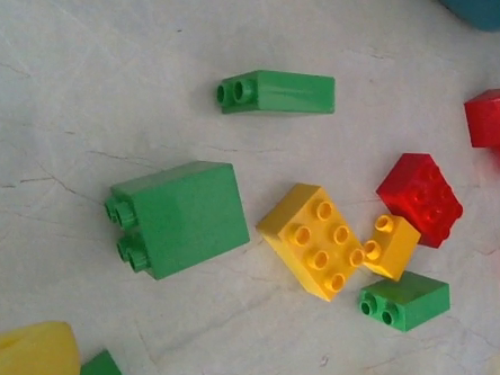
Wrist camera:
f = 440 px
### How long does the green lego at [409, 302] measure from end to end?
4.8 cm.

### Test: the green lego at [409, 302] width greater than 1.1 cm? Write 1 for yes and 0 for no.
1

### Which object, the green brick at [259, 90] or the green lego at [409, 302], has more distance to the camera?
The green lego.

